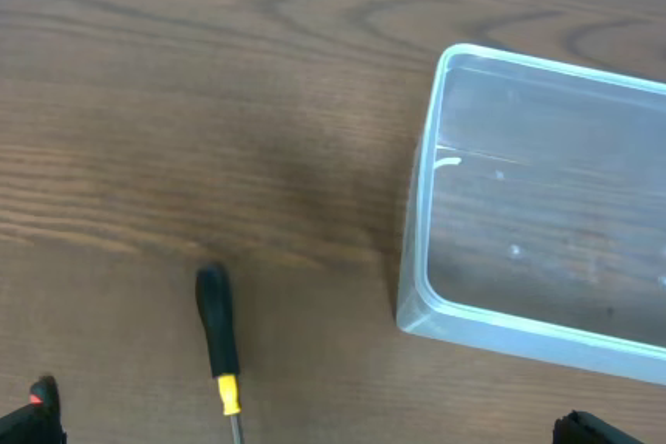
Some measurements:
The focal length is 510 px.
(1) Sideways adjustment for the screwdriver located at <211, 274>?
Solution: It's 2.7in left.
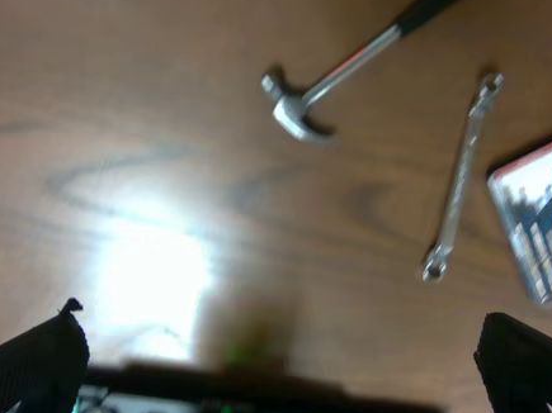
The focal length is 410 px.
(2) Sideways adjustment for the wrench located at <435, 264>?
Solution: It's 5.1in right.
